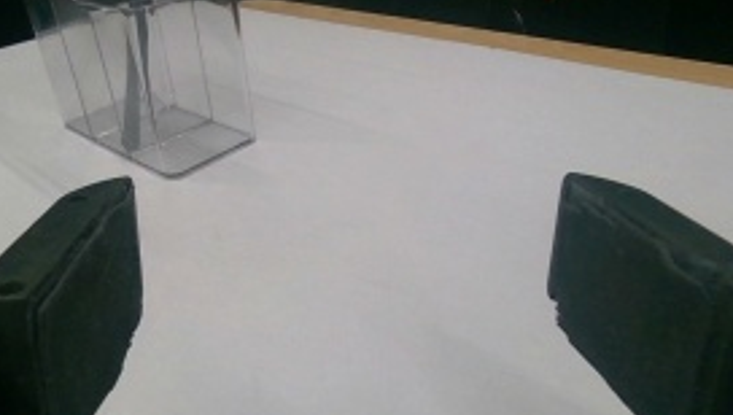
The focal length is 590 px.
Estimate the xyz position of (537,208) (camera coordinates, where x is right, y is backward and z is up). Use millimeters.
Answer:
(71, -258, 0)

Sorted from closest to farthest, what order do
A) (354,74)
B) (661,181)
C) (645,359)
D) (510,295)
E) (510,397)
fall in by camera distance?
(645,359) < (510,397) < (510,295) < (661,181) < (354,74)

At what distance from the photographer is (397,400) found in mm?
175

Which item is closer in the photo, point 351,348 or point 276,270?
point 351,348

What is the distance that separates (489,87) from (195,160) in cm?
18.9

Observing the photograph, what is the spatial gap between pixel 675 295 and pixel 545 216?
17.9 centimetres

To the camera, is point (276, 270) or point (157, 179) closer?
point (276, 270)

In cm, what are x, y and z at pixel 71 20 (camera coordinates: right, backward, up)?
(-15.2, -28.1, 9.7)

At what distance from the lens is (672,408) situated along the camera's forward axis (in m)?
0.079

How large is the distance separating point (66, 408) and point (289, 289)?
0.150 m

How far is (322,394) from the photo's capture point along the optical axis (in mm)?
176

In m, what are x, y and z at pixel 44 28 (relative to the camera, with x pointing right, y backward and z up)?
(-0.184, -0.311, 0.103)

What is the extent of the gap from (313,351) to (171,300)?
0.199 ft

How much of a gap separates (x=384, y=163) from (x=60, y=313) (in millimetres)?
237

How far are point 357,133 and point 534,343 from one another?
0.552 feet

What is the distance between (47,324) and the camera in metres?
0.062

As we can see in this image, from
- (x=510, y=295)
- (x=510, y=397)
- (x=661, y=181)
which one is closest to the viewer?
(x=510, y=397)

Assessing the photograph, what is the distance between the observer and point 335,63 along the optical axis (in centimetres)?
42.9

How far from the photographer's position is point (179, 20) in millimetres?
256

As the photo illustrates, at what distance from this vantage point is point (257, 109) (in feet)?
1.181

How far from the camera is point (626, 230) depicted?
85mm

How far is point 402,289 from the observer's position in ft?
0.710

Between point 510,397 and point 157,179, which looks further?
point 157,179
